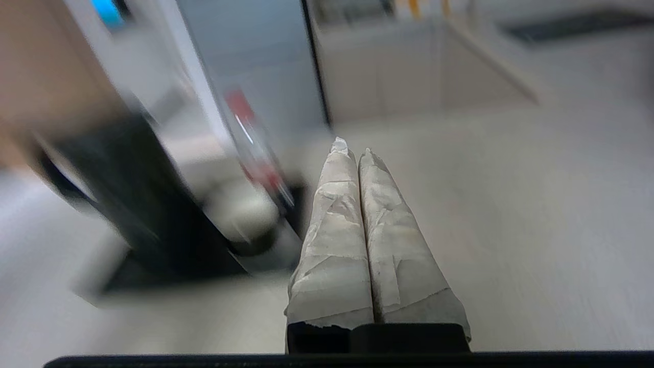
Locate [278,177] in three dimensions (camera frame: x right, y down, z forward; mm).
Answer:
(-95, -13, 604)

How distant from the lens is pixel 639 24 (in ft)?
3.36

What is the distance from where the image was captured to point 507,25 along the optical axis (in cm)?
126.5

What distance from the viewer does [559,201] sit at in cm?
51.8

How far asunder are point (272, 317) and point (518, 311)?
307 mm

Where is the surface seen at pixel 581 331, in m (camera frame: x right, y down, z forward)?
(0.279, 0.163, 0.361)

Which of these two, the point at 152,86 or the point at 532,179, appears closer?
the point at 532,179

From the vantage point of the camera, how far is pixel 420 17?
1628 mm

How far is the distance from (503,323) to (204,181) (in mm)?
611

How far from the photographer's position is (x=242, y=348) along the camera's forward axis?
15.82 inches

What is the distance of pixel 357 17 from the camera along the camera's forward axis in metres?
1.80

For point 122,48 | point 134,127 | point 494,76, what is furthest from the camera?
point 122,48

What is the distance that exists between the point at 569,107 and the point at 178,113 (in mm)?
3184

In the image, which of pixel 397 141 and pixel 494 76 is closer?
pixel 397 141

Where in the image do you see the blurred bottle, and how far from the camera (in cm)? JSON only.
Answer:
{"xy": [255, 153], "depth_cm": 56.3}

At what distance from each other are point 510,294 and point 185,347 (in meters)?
0.42

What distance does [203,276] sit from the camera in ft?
1.66

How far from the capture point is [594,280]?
405mm
